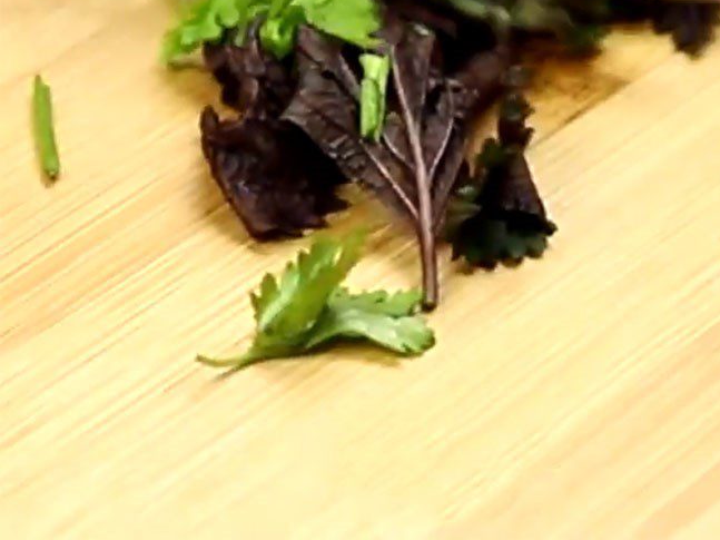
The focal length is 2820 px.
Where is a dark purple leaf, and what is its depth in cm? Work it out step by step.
Location: (405, 129)
Edge pixels: (309, 29), (436, 298)
Apparent size = sqrt((436 - 309)**2 + (298 - 29)**2) = 297 px
Real size ~ 4.2 cm
Distance from the camera = focal length * real size / apparent size = 2820 * 4.2 / 297 = 39.9 cm
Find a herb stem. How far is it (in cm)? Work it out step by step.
Location: (421, 198)
Edge pixels: (396, 60), (434, 307)
Apparent size = sqrt((434 - 396)**2 + (307 - 60)**2) = 250 px
Real size ~ 3.4 cm
Distance from the camera = focal length * real size / apparent size = 2820 * 3.4 / 250 = 38.4 cm
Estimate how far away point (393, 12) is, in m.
0.418
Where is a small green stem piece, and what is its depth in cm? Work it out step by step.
Location: (45, 129)
Edge pixels: (37, 76), (51, 180)
Apparent size = sqrt((51 - 37)**2 + (180 - 76)**2) = 105 px
Real size ~ 1.5 cm
Distance from the camera = focal length * real size / apparent size = 2820 * 1.5 / 105 = 40.3 cm
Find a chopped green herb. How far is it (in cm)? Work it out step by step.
Location: (327, 308)
Edge pixels: (198, 357), (418, 302)
Apparent size = sqrt((418 - 198)**2 + (357 - 302)**2) = 227 px
Real size ~ 3.0 cm
Distance from the camera = focal length * real size / apparent size = 2820 * 3.0 / 227 = 37.3 cm
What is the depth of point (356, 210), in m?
0.402
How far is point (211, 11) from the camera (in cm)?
42.0
